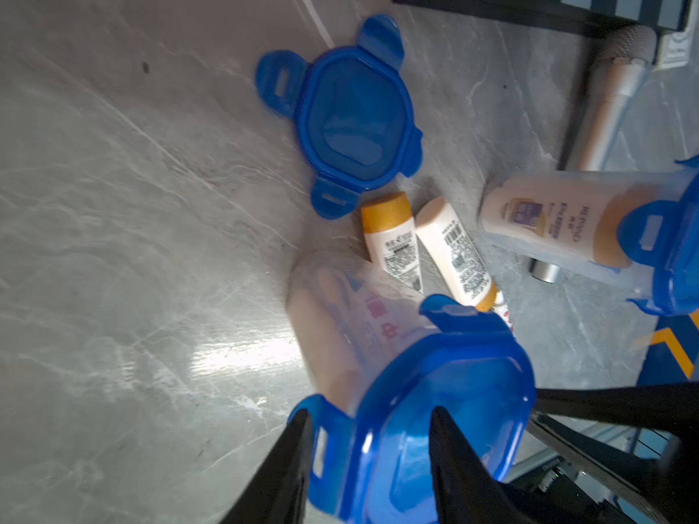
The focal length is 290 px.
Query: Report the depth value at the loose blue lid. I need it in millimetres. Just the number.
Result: 199
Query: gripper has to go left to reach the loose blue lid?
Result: Yes.
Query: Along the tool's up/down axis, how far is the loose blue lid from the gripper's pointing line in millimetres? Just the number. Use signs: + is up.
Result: +75
